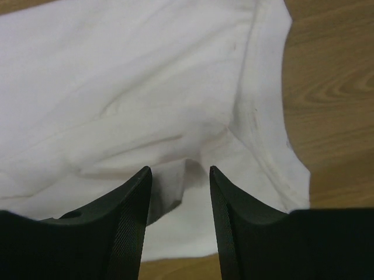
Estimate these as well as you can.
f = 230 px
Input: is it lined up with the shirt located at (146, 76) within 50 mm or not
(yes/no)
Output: yes
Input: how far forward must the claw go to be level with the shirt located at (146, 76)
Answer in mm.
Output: 77 mm
